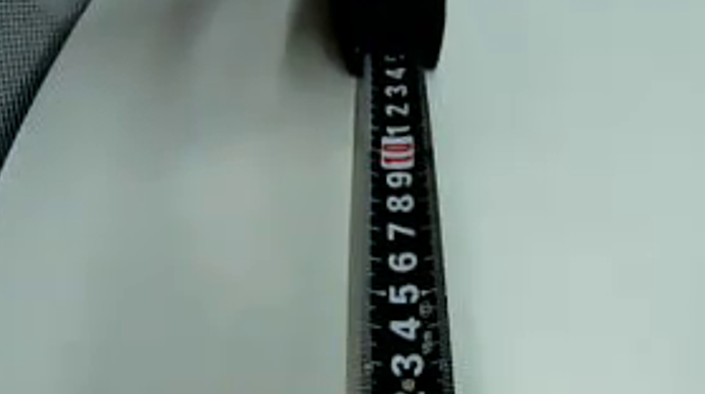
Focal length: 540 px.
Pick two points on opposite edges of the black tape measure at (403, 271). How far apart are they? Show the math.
Real size ≈ 2.1 cm
Edges: (364, 273), (442, 270)
Apparent size = √((442 − 364)² + (273 − 270)²) = 78 px
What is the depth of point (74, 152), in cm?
19.8
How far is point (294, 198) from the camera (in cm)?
18.1
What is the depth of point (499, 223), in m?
0.173
